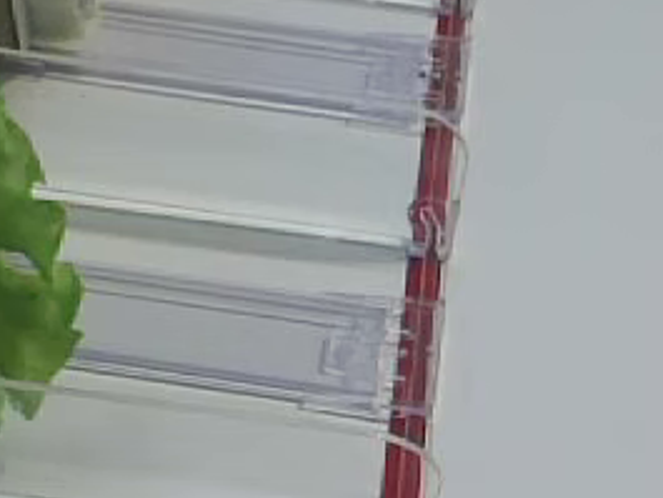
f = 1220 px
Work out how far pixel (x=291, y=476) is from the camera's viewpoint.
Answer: 12.6 inches.
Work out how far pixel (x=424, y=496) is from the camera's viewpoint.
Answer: 12.6 inches.
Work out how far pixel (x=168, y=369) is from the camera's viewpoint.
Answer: 13.4 inches.
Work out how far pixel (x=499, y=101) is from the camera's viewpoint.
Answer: 16.7 inches.
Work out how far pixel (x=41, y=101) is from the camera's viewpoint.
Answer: 16.0 inches.
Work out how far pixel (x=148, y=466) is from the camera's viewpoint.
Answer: 12.6 inches.
